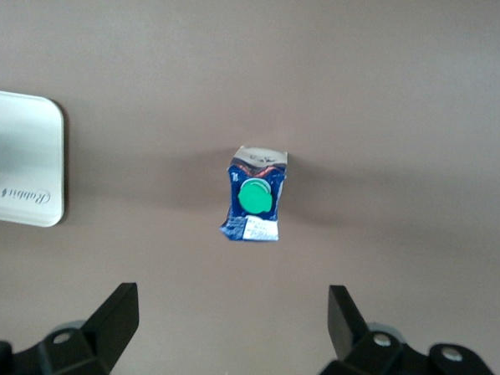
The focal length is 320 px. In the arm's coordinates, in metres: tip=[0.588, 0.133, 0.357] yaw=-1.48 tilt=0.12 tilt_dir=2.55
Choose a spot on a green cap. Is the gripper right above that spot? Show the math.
Green cap: at (254, 197)
Spot straight below the gripper: (259, 196)
Gap right in the image ≈ -0.005 m
Gap up in the image ≈ -0.001 m
Image right, in the arm's axes = (cos(yaw), sin(yaw)) = (cos(-1.48), sin(-1.48)) = (0.091, -0.996)
Image up, in the arm's axes = (-sin(yaw), cos(yaw)) = (0.996, 0.091)
Move = gap right × image right + gap up × image up = -0.005 × (0.091, -0.996) + (-0.001) × (0.996, 0.091) = (-0.001, 0.005) m
Target = tip + move = (0.588, 0.133) + (-0.001, 0.005) = (0.587, 0.138) m
Length of the move = √((-0.001)² + 0.005²) = 0.005 m
Lined up (within 0.02 m)? 0.005 < 0.02, so yes
